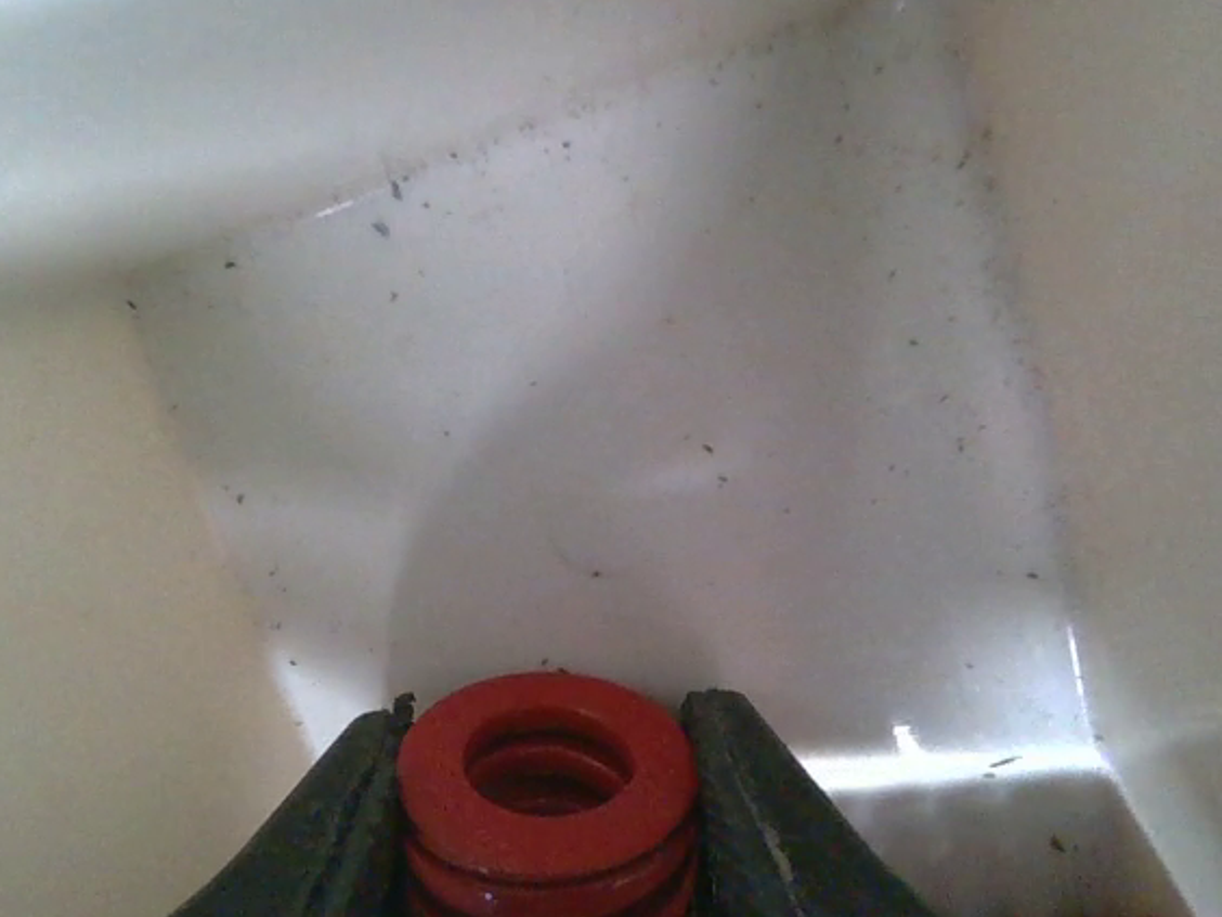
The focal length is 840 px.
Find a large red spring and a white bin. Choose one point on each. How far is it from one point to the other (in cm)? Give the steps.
Large red spring: at (544, 783), depth ≈ 9.3 cm
White bin: at (347, 326), depth ≈ 9.1 cm
Gap in the image plane ≈ 5.5 cm
Depth gap = 9.3 - 9.1 = 0.2 cm
Total distance = sqrt(gap in the image plane^2 + depth gap^2) = sqrt(5.5^2 + 0.2^2) = 5.5 cm
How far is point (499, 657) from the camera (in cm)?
9.9
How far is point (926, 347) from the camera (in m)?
0.08
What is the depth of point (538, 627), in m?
0.10
